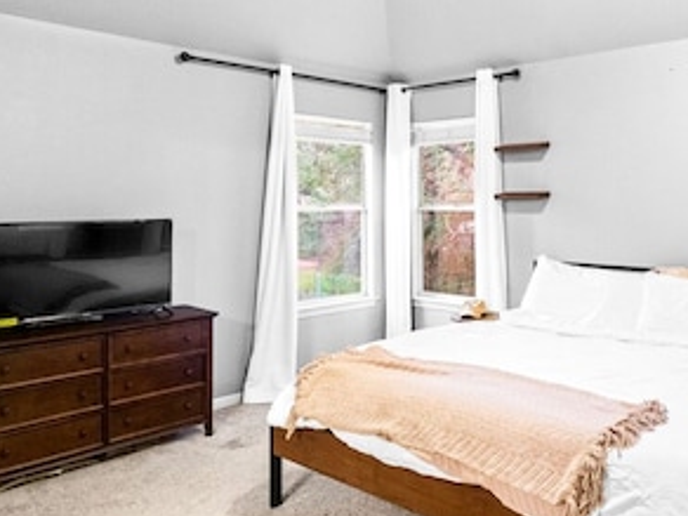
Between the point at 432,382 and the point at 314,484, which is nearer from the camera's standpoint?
the point at 432,382

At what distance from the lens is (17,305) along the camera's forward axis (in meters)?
3.88

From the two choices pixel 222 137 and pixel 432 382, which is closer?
pixel 432 382

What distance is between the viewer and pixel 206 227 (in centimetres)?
480

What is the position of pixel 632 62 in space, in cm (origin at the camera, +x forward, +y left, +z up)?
(402, -183, 125)

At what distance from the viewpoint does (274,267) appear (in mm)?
4902

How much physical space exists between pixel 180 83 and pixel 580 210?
2.71 meters

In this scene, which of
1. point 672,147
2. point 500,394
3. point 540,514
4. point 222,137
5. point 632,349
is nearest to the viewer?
point 540,514

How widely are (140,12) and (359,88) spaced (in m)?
1.78

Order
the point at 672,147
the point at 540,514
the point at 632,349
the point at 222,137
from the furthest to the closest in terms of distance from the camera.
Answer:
the point at 222,137 > the point at 672,147 > the point at 632,349 > the point at 540,514

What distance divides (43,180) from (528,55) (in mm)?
3049

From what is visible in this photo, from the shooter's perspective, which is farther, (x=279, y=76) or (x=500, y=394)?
(x=279, y=76)

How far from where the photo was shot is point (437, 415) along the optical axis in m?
2.45

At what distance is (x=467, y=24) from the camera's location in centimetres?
466

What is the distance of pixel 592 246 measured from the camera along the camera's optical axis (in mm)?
4347

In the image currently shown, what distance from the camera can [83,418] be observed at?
12.8 ft

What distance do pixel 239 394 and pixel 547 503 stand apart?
10.7ft

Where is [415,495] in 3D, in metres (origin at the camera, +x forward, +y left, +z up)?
(2.55, -0.28, -0.86)

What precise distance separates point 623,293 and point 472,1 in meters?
2.21

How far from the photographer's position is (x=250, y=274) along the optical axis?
503 cm

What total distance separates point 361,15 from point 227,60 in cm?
100

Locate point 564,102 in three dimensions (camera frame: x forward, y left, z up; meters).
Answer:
(4.44, -1.51, 1.07)

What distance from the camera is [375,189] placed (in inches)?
224
